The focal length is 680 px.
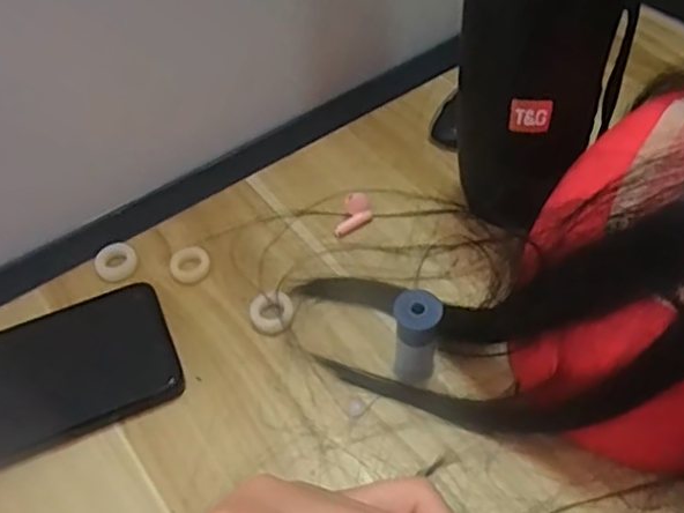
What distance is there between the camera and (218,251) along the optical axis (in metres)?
0.399

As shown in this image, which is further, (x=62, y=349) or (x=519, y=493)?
(x=62, y=349)

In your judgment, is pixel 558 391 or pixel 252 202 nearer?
pixel 558 391

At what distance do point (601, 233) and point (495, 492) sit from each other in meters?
0.126

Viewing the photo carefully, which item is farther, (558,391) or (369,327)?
(369,327)

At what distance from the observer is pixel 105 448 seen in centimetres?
32.6

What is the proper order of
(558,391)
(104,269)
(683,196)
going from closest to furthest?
(683,196) < (558,391) < (104,269)

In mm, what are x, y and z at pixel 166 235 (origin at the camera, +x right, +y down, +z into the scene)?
(-106, -13, 410)

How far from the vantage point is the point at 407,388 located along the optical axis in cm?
34.0

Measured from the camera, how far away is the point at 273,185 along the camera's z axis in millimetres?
436

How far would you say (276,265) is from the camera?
1.285 feet

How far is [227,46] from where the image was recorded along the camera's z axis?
1.437 ft

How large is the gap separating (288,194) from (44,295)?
0.156 meters

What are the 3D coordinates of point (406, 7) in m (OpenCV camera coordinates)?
(0.047, -0.181, 0.491)

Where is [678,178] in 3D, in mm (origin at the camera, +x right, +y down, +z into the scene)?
(125, -29, 251)

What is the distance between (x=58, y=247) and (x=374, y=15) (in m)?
0.268

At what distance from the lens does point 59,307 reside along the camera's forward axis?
376 millimetres

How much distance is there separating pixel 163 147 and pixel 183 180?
0.027m

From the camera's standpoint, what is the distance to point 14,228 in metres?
0.390

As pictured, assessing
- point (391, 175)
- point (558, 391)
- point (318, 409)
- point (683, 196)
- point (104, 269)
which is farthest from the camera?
point (391, 175)

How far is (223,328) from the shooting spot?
1.201 feet

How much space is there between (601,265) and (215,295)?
20.8 centimetres

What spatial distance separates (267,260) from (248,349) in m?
0.059
